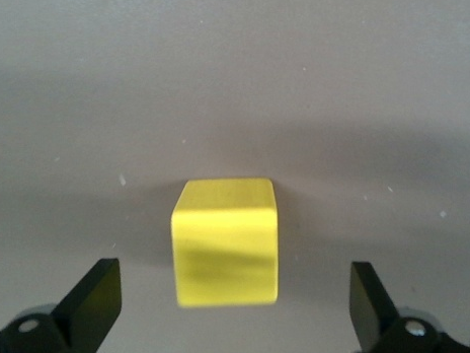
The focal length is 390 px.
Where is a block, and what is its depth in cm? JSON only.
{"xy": [224, 240], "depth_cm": 18.2}
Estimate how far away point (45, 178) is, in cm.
22.6
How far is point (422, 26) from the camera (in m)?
0.211
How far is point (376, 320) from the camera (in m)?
0.114
